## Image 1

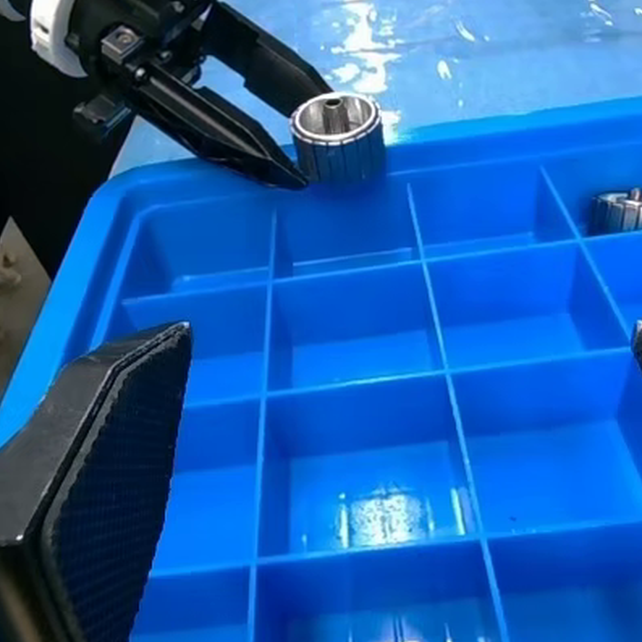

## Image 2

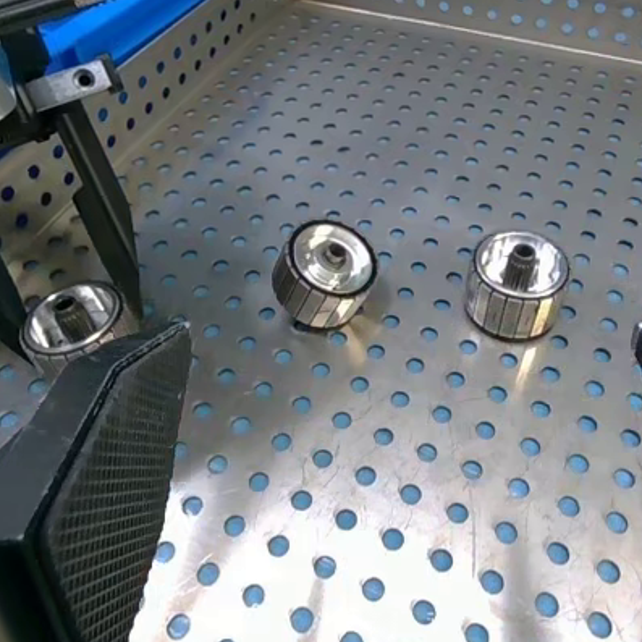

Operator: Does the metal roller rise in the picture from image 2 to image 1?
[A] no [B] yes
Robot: [B]
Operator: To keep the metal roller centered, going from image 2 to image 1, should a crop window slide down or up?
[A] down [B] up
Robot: [B]
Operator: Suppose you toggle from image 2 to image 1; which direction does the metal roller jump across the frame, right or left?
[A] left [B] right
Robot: [A]
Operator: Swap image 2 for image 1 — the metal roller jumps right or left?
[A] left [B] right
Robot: [A]
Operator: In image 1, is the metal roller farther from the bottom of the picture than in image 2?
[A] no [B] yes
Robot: [B]
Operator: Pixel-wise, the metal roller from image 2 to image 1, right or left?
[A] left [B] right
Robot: [A]
